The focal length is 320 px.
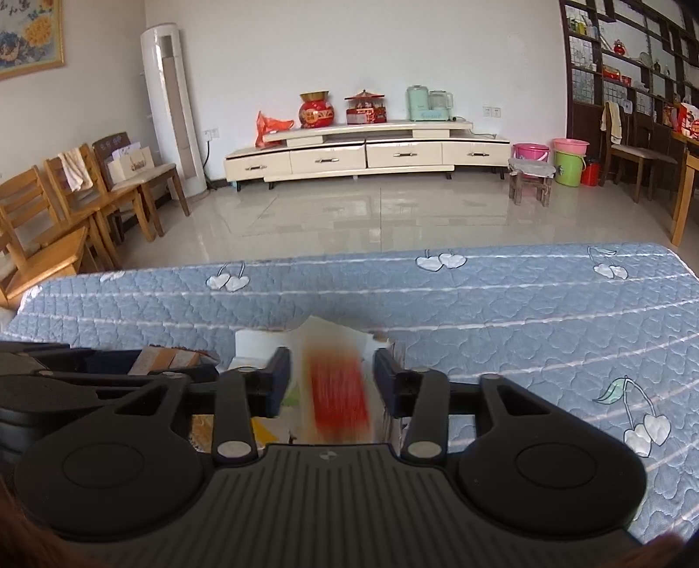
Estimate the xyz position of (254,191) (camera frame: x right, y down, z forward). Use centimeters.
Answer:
(-64.6, -68.3, 252.5)

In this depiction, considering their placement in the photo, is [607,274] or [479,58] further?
[479,58]

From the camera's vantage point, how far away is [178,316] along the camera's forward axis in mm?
376

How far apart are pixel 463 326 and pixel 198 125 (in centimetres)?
281.3

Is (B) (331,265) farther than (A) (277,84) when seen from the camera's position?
No

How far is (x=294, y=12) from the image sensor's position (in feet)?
6.049

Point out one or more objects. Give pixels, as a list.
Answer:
- red-labelled rice-crisp packet (338, 393)

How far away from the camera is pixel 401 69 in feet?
6.637

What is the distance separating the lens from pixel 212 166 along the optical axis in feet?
8.584

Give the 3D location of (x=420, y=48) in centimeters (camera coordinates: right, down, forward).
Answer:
(62.9, -166.8, 190.5)

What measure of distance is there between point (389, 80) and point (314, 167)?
0.879 meters

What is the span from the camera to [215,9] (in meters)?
1.821

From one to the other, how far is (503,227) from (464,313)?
4.864 feet

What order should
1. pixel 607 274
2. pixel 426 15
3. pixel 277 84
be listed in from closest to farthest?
pixel 607 274
pixel 426 15
pixel 277 84

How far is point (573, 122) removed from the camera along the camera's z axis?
6.181ft

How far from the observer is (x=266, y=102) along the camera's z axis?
2.288 m

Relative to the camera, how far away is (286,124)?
7.776ft

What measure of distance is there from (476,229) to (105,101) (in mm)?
2653
